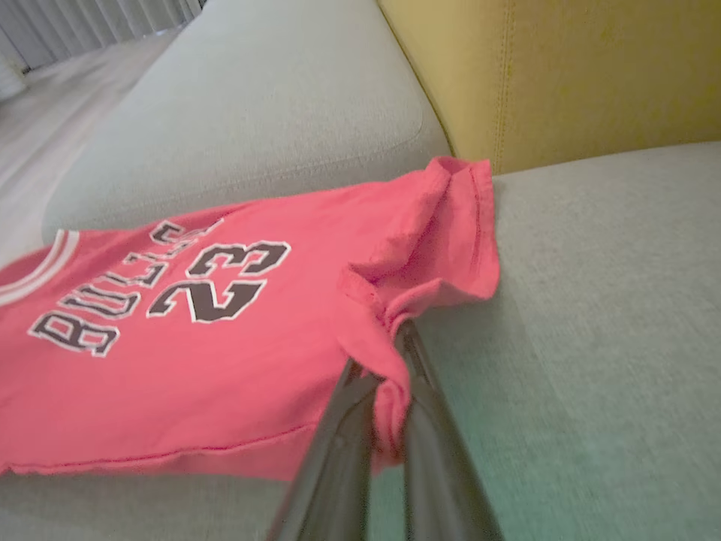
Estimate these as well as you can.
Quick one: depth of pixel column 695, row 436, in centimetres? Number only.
13.5
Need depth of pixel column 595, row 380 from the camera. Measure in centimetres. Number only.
15.9
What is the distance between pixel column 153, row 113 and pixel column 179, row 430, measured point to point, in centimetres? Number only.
56.5
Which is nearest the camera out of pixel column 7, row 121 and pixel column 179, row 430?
pixel column 179, row 430
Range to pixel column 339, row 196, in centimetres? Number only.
29.6
